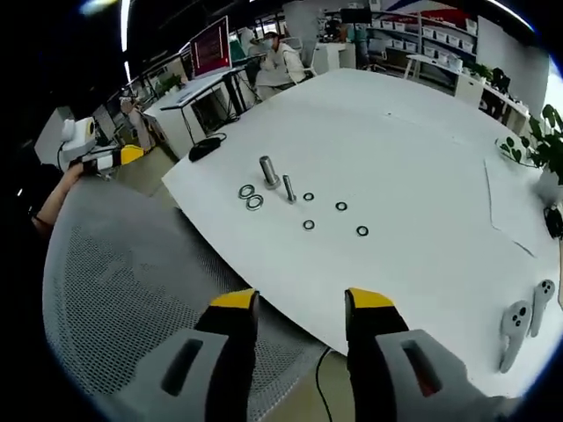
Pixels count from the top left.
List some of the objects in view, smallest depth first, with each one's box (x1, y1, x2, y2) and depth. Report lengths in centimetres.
1. metal washer: [356, 226, 369, 236], 27.4 cm
2. metal washer: [335, 201, 347, 212], 30.7 cm
3. metal bolt: [260, 156, 281, 190], 34.5 cm
4. black computer mouse: [188, 137, 222, 162], 48.1 cm
5. gray mesh chair: [301, 40, 318, 76], 172.2 cm

